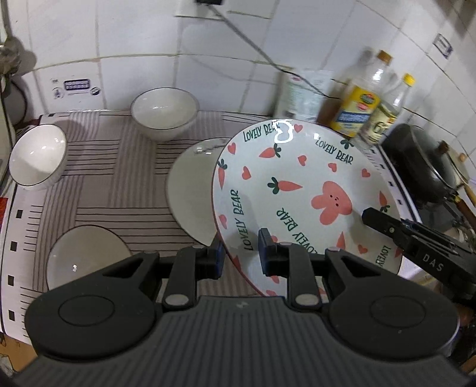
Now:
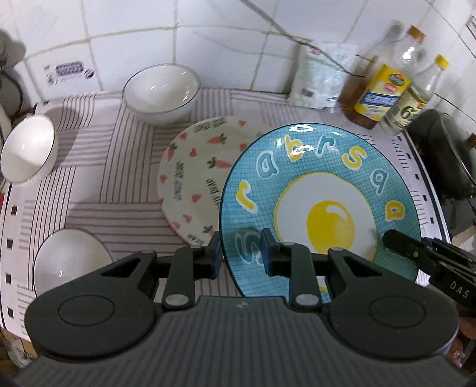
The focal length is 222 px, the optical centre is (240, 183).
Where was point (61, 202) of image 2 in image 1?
[70, 207]
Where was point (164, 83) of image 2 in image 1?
[165, 104]
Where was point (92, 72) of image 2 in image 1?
[98, 90]
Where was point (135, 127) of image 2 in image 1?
[139, 142]
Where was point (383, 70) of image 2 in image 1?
[355, 91]
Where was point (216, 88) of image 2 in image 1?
[209, 111]
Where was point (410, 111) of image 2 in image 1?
[381, 126]
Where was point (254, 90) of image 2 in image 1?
[242, 112]
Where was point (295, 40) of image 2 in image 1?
[279, 68]
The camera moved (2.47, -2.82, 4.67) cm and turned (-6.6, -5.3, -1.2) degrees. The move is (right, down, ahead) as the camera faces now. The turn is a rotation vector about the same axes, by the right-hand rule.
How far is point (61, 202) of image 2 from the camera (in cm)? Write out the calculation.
Same point in image 1: (70, 207)
Lens distortion: too large to triangulate
Depth ≈ 24.3 cm
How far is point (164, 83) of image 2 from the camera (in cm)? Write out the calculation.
Same point in image 1: (165, 104)
Lens distortion: too large to triangulate
Depth ≈ 32.9 cm
